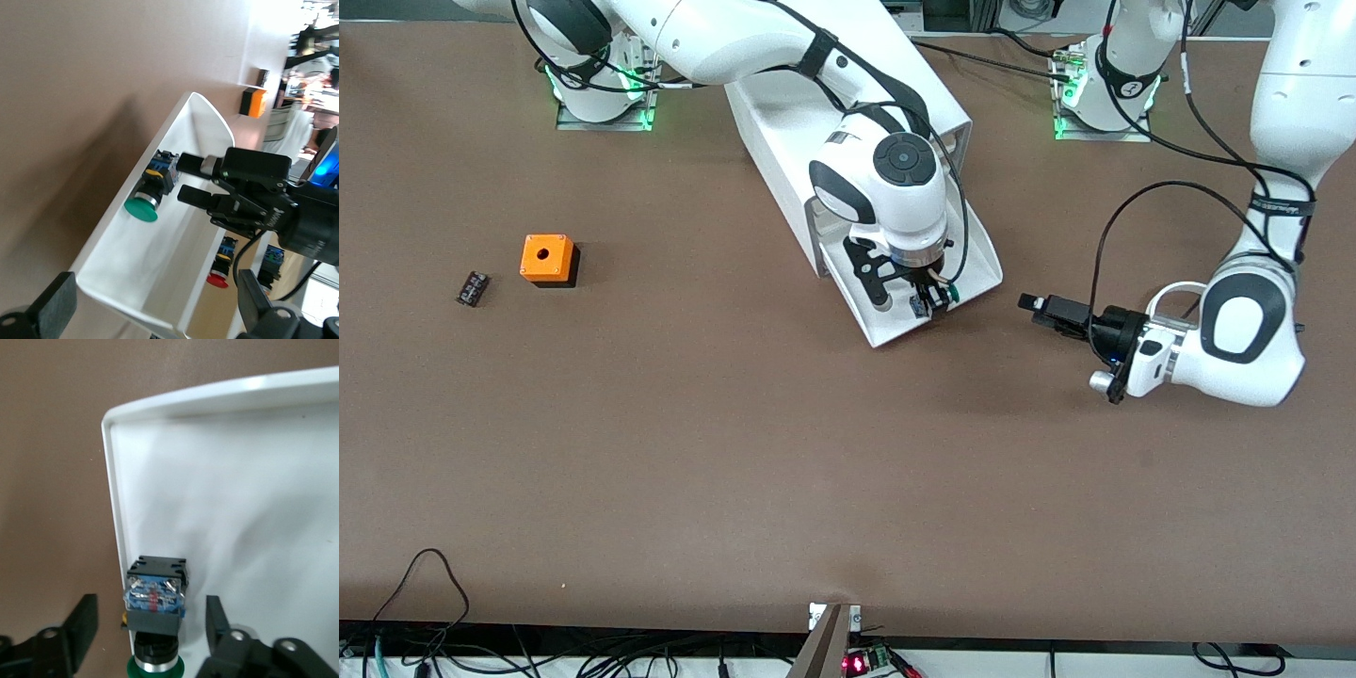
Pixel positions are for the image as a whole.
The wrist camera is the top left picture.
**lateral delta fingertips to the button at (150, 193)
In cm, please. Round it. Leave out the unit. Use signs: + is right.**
-2

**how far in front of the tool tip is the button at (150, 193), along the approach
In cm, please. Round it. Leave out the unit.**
13

